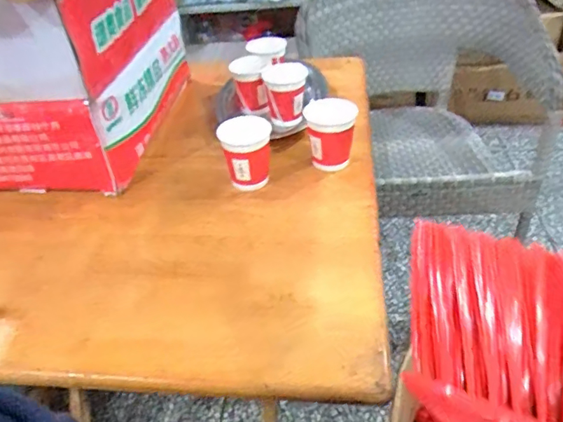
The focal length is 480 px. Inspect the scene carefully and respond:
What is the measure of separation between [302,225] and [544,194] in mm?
1421

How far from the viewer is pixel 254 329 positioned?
489 millimetres

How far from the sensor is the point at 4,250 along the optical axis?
613mm

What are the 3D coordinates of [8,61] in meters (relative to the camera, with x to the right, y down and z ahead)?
(-0.344, -0.188, 0.596)

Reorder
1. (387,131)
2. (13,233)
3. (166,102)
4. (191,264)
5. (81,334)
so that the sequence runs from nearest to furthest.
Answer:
(81,334) < (191,264) < (13,233) < (166,102) < (387,131)

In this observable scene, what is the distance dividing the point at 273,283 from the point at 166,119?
40.3cm

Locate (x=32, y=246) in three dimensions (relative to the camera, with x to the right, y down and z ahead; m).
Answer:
(-0.323, 0.046, 0.613)

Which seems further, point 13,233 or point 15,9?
point 13,233

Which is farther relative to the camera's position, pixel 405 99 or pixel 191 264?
pixel 405 99

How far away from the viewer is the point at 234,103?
84.6 centimetres

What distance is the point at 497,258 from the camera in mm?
291

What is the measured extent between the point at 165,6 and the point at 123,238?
1.483ft

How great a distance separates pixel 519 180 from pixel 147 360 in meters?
0.996

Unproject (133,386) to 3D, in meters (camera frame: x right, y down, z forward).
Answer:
(-0.143, 0.170, 0.460)

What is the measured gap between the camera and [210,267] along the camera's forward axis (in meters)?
0.562

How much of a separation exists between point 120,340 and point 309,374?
0.199m

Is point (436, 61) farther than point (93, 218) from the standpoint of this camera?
Yes

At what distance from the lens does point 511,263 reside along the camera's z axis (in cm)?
29.0

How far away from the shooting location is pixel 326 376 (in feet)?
1.452

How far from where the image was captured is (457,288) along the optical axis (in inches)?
11.62

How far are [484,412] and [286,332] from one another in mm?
242

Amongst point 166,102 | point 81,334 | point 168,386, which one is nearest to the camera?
point 168,386

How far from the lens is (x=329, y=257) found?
1.858 feet
